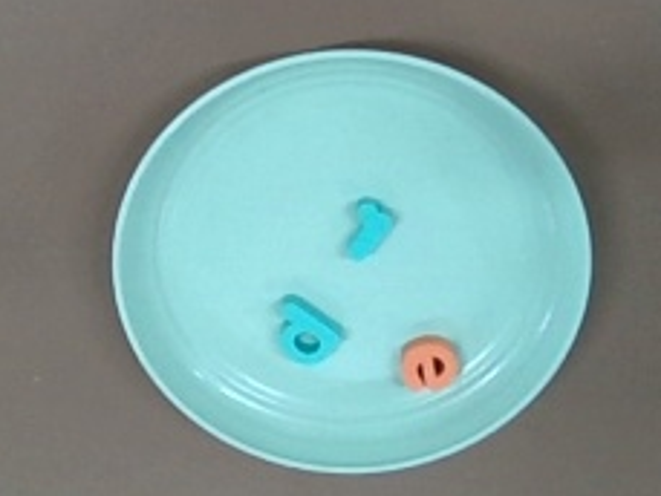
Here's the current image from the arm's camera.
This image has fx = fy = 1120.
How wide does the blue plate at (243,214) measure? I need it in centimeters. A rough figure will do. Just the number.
20
